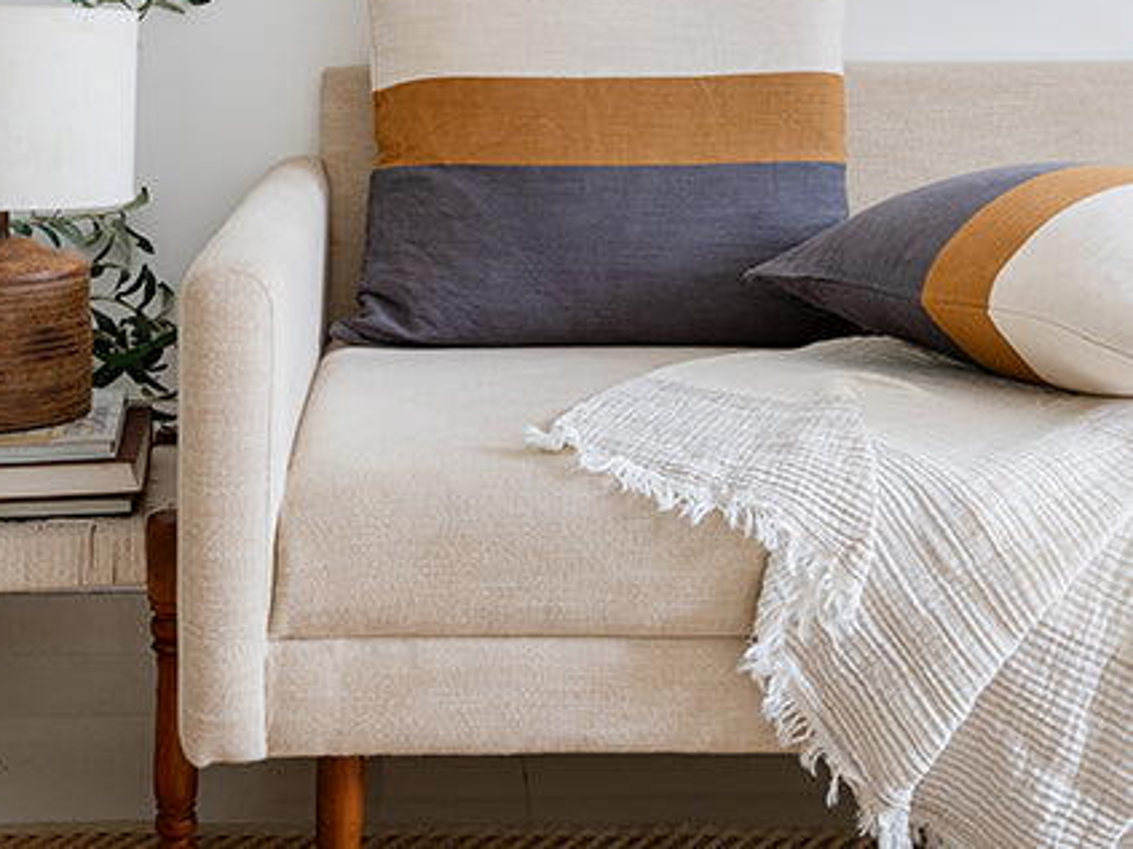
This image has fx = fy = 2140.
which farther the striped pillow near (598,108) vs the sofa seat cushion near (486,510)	striped pillow
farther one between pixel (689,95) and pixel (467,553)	pixel (689,95)
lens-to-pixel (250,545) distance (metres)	1.79
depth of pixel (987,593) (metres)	1.72
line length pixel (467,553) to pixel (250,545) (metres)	0.18
